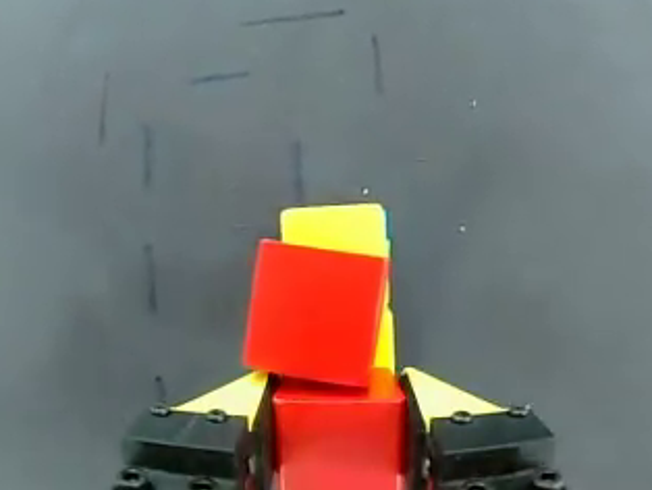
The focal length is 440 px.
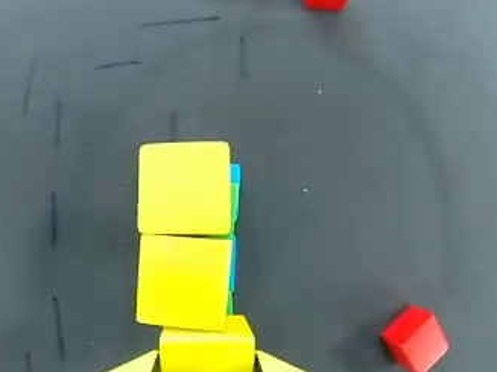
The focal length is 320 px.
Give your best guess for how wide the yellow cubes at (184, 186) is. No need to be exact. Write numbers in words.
three centimetres
